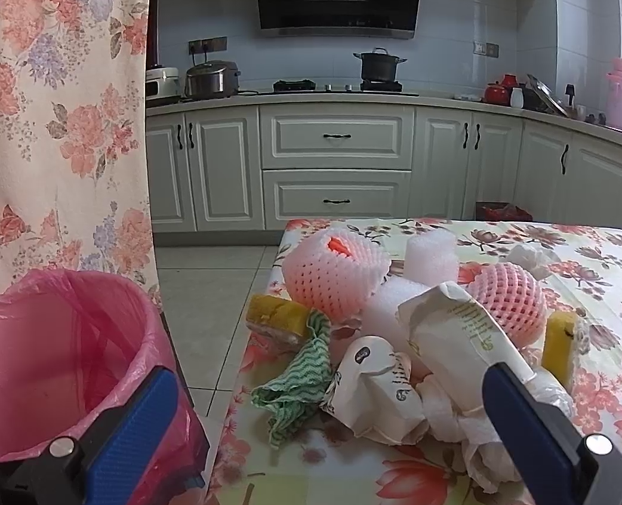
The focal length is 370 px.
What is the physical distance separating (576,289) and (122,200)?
2.359 ft

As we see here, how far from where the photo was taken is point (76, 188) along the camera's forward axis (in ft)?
1.495

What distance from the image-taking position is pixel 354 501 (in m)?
0.190

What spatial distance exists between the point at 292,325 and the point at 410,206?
1640mm

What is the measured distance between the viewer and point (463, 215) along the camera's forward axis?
180.6cm

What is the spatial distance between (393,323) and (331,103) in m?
1.539

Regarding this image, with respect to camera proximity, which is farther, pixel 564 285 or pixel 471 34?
pixel 471 34

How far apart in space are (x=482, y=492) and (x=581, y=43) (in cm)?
227.3

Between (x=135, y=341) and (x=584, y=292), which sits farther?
(x=584, y=292)

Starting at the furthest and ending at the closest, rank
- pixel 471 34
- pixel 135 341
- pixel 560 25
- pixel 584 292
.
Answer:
1. pixel 471 34
2. pixel 560 25
3. pixel 584 292
4. pixel 135 341

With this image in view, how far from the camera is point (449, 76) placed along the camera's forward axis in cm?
196.4

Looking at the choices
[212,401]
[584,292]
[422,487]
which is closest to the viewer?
[422,487]

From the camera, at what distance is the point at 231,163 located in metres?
1.761

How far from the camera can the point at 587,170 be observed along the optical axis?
1089 mm

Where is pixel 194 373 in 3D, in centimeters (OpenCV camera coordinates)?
(-38.4, 39.1, 111.5)

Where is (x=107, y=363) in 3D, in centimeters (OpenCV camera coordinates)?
(-22.4, 11.8, 34.6)

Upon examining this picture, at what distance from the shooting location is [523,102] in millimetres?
1565

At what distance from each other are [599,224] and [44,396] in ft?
5.073

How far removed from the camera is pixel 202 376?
110.7cm

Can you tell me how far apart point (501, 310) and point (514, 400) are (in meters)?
0.204

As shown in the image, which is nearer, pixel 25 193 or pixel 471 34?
pixel 25 193

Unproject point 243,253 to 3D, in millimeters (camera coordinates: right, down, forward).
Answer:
(-348, 7, 1893)

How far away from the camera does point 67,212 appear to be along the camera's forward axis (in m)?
0.435
